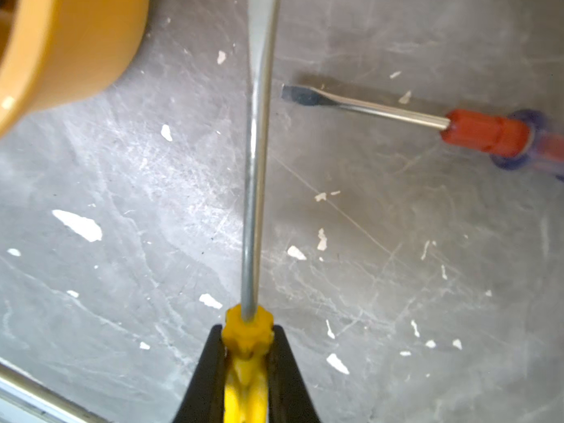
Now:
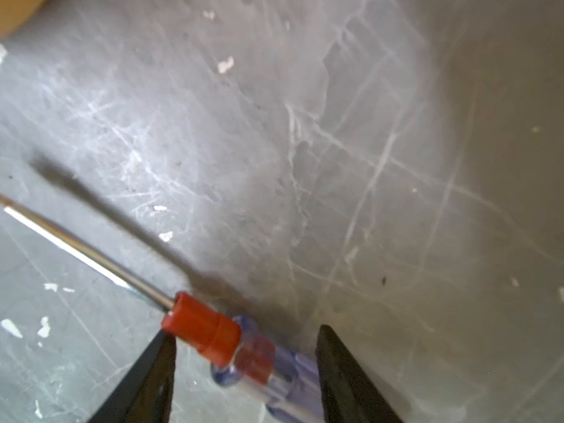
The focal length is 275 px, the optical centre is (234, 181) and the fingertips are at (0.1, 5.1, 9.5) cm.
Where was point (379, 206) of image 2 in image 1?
out of view
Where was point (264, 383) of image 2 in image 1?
out of view
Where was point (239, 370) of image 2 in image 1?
[538, 152]
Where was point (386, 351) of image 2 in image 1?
out of view
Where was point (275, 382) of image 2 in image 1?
out of view
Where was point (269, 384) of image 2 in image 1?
out of view
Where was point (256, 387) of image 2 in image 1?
[557, 162]
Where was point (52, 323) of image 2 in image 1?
[328, 233]
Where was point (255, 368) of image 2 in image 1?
[556, 147]
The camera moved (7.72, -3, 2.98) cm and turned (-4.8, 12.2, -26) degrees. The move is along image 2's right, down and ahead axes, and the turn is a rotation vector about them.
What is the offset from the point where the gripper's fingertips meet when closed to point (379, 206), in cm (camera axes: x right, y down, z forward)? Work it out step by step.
Match in image 1: out of view, so can't triangulate
Depth ≈ 8.5 cm
Right of the camera = (x − centre x) × depth / focal length = (379 − 234) × 8.5 / 275 = 4.5 cm
Down from the camera = (y − centre y) × depth / focal length = (206 − 181) × 8.5 / 275 = 0.8 cm
From the fingertips = (right, down, depth) − fingertips = (4.5, 0.8, 8.5) − (0.1, 5.1, 9.5) = (4.4, -4.3, -1.0) cm
Is that point where the fingertips would close? no
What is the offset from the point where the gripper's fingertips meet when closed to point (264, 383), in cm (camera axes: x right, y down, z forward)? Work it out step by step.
Match in image 1: out of view, so can't triangulate
Depth ≈ 8.8 cm
Right of the camera ≈ 0.9 cm
Down from the camera ≈ 6.0 cm
From the fingertips = (right, down, depth) − fingertips = (0.9, 6.0, 8.8) − (0.1, 5.1, 9.5) = (0.8, 0.9, -0.7) cm
Is that point where the fingertips would close? yes
